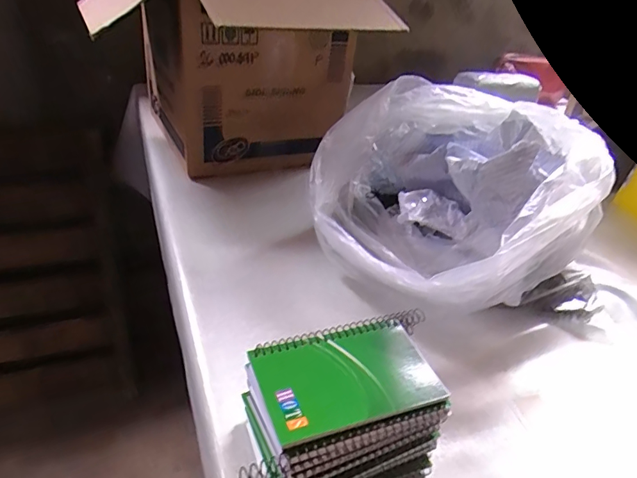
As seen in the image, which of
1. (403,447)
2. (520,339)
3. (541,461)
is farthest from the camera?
(520,339)

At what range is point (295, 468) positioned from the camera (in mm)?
296

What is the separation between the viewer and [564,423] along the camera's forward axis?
439 mm

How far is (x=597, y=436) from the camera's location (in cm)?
42.9

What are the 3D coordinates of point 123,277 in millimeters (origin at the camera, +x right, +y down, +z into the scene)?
(-505, 99, 1196)

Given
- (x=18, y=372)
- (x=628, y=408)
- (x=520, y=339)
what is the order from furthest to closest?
(x=18, y=372), (x=520, y=339), (x=628, y=408)

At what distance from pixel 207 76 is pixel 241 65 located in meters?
0.06

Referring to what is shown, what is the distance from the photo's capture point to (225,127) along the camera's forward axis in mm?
714

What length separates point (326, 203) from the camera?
0.54 metres

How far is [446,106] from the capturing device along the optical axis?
0.59 m

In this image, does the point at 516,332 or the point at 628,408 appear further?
the point at 516,332

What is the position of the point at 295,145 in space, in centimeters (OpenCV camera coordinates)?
(-3.9, -16.0, 79.3)

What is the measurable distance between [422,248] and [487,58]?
1079 millimetres

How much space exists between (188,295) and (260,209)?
0.23 m

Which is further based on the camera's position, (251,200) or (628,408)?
(251,200)

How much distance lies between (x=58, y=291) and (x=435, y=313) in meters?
1.02

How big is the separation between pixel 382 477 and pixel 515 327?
27.0 centimetres

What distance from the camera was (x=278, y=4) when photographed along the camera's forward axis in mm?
654

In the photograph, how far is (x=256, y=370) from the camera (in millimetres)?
341

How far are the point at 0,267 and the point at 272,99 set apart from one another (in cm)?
82.7

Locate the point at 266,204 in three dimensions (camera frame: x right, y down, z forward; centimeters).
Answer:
(-7.8, -5.2, 70.2)

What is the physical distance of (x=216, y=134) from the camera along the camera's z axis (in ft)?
2.34

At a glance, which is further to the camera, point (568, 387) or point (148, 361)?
point (148, 361)
